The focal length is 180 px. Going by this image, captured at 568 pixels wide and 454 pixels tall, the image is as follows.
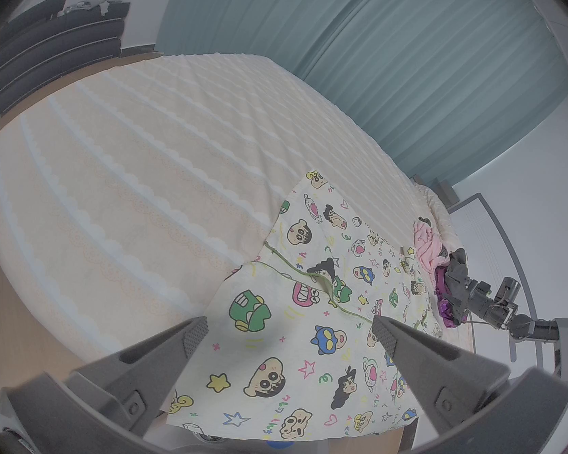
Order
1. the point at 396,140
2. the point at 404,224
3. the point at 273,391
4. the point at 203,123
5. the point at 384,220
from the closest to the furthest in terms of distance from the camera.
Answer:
1. the point at 273,391
2. the point at 203,123
3. the point at 384,220
4. the point at 404,224
5. the point at 396,140

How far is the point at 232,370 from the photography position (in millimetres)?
143

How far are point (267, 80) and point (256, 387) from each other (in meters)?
0.92

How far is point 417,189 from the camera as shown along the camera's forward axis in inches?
45.20

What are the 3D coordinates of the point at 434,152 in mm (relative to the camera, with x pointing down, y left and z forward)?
(-695, -1364, 1218)

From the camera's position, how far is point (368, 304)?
0.28 m

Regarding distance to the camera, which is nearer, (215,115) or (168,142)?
(168,142)

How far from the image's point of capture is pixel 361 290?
0.30m

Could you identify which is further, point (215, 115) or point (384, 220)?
point (384, 220)

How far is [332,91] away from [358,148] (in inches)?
31.67

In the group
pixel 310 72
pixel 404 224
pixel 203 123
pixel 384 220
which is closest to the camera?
pixel 203 123

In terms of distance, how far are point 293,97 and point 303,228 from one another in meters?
0.65

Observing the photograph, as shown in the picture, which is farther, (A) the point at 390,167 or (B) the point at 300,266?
(A) the point at 390,167

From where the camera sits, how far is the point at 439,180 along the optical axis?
1.40 metres

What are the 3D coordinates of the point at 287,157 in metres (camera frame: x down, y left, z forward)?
(-0.156, -0.006, 0.380)

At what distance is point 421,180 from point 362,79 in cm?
110.8

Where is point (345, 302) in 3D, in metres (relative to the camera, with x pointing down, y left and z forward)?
(0.121, -0.097, 0.257)

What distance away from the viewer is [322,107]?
804 mm

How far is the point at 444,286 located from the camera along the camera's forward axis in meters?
0.49

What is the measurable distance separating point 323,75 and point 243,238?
4.869 feet

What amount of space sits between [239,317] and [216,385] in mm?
76

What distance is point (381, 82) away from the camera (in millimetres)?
982

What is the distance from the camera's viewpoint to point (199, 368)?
13.1 cm
